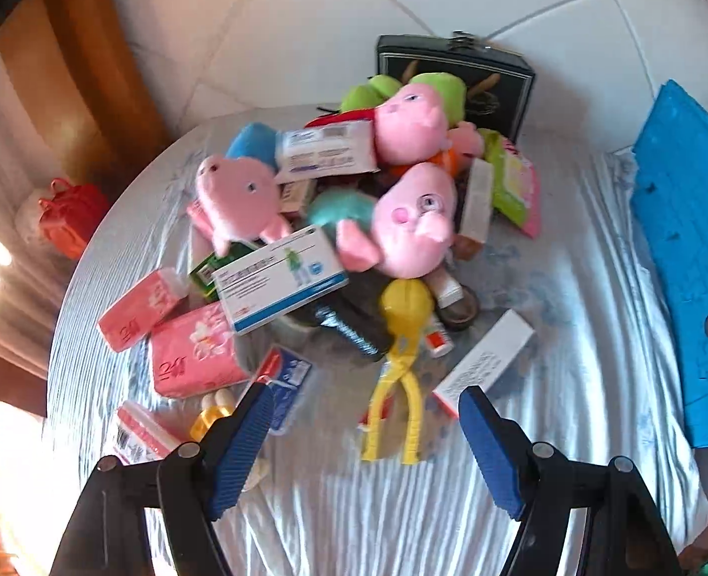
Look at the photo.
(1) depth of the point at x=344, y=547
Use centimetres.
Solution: around 21.8 centimetres
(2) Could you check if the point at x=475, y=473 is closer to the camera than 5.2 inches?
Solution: no
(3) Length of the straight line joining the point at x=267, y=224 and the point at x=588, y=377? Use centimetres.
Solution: around 41.5 centimetres
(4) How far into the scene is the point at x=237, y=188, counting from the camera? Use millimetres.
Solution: around 274 millimetres
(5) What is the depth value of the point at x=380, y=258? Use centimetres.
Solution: around 29.4 centimetres
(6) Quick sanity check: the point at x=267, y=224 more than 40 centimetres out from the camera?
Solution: no
